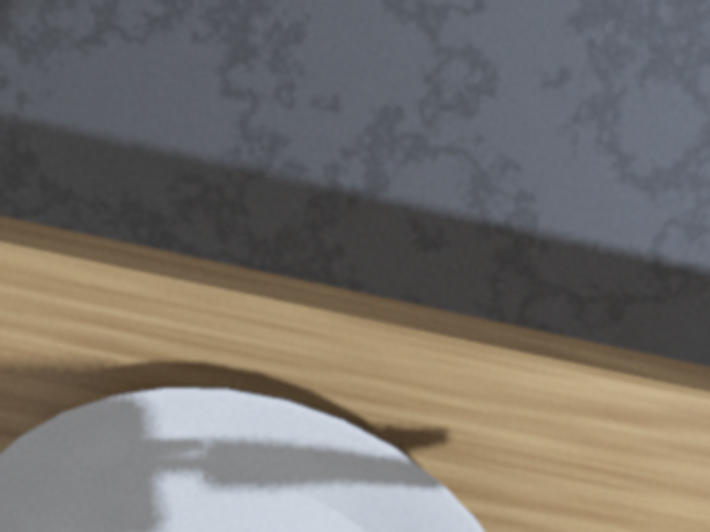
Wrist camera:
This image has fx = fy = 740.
Of point (258,459) and point (199,58), the camera is closer to point (258,459).
The distance from point (258,459) to point (21,76) is 932 mm.
From the lens, point (586,494) is about 244 mm away.
The distance from the camera to point (115,74) comes out to 1031 mm.
